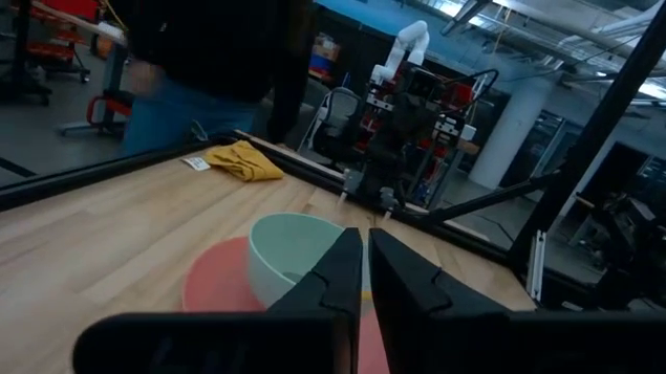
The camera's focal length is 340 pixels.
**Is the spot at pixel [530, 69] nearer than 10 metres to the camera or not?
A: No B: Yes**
B

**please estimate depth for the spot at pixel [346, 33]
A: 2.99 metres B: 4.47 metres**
B

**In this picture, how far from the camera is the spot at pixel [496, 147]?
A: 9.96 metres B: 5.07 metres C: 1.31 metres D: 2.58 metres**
B

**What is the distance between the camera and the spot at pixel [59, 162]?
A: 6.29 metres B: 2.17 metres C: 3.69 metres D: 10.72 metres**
B

